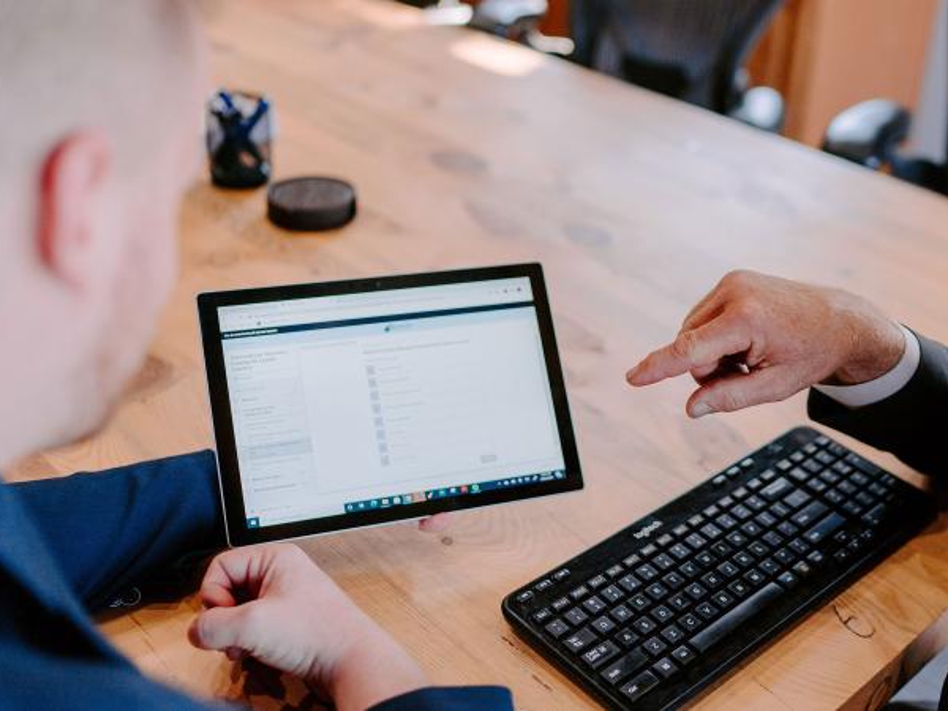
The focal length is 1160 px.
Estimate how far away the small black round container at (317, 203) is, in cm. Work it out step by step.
Edge pixels: (266, 203), (357, 203)
True size ≈ 11.8 cm
Apparent size = 357 - 266 = 91 px
Distance from the camera = focal length · true size / apparent size = 1160 · 11.8 / 91 = 150.4 cm
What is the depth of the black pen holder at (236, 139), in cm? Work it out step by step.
Edge pixels: (239, 90), (239, 190)
True size ≈ 13.6 cm
Apparent size = 190 - 90 = 100 px
Distance from the camera = focal length · true size / apparent size = 1160 · 13.6 / 100 = 157.8 cm
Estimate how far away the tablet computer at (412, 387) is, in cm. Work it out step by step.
Edge pixels: (211, 421), (563, 377)
True size ≈ 29.3 cm
Apparent size = √((563 - 211)² + (421 - 377)²) = 355 px
Distance from the camera = focal length · true size / apparent size = 1160 · 29.3 / 355 = 95.7 cm
